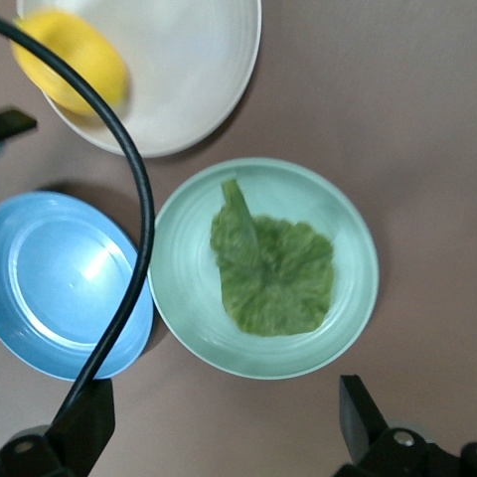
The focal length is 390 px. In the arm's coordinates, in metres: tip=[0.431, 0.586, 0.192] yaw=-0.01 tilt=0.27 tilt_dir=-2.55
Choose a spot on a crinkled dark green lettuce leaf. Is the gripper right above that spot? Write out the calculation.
Crinkled dark green lettuce leaf: pixel (274, 263)
Where the gripper would land: (282, 257)
Offset right in the picture: about -0.007 m
Offset up in the picture: about -0.005 m
Picture right, in the arm's axes = (cos(yaw), sin(yaw)) = (cos(-0.01), sin(-0.01)) = (1.000, -0.010)
Picture up, in the arm's axes = (-sin(yaw), cos(yaw)) = (0.010, 1.000)
Move = offset right * picture right + offset up * picture up = -0.007 * (1.000, -0.010) + (-0.005) * (0.010, 1.000) = (-0.007, -0.005) m
New position = tip + move = (0.431, 0.586) + (-0.007, -0.005) = (0.424, 0.581) m
Length of the move = sqrt((-0.007)^2 + (-0.005)^2) = 0.009 m
Lined up (within 0.02 m)? 0.009 < 0.02, so yes
